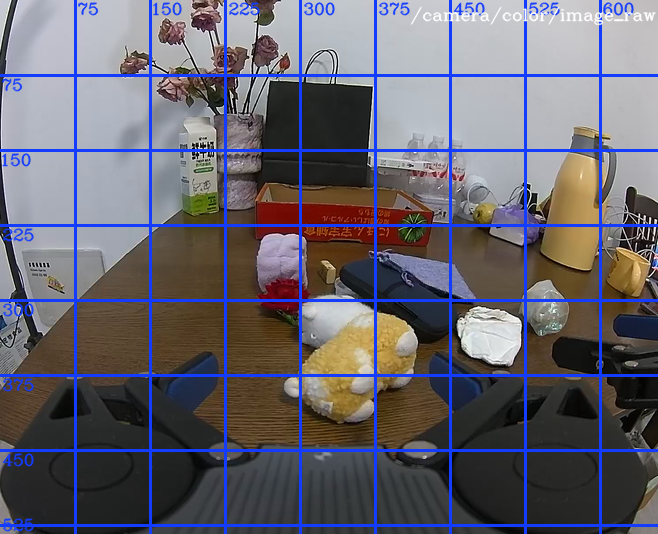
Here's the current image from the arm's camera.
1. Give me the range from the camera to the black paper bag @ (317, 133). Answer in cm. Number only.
74.8
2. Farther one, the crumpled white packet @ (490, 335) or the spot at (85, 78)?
spot at (85, 78)
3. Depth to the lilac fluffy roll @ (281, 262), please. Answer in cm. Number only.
37.0
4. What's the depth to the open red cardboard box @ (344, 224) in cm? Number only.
58.9
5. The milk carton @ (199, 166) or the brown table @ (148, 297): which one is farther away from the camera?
milk carton
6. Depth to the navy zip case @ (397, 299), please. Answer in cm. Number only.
34.0
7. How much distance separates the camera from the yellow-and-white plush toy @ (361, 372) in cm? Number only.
21.1
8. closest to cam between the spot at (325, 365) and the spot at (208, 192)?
spot at (325, 365)
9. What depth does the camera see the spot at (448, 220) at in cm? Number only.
82.9
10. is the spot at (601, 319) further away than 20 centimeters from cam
yes
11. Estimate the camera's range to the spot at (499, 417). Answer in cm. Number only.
7.4
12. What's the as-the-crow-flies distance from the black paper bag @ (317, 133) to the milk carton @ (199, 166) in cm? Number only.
28.9
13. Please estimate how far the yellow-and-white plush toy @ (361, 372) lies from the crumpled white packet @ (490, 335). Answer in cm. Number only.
19.1
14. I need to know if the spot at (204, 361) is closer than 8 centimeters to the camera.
no
